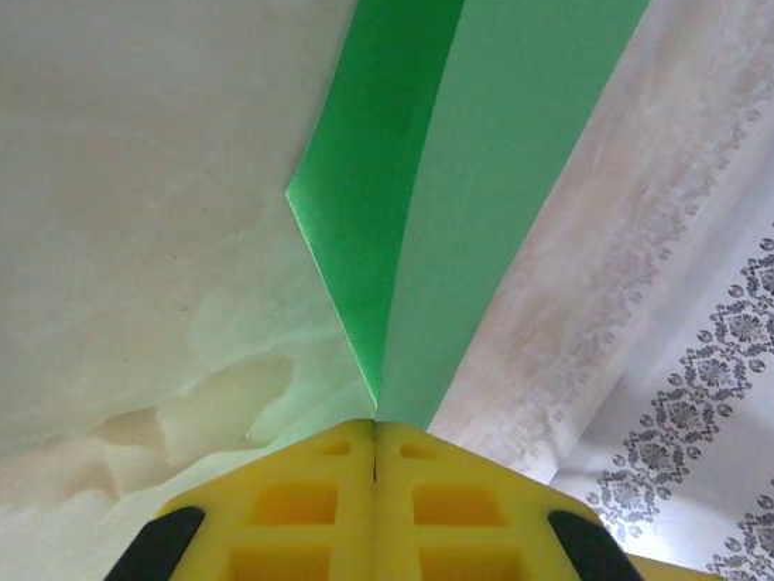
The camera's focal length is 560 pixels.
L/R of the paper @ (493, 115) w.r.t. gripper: right
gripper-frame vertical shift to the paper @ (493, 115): up 0.045 m
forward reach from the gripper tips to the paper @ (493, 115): 0.049 m
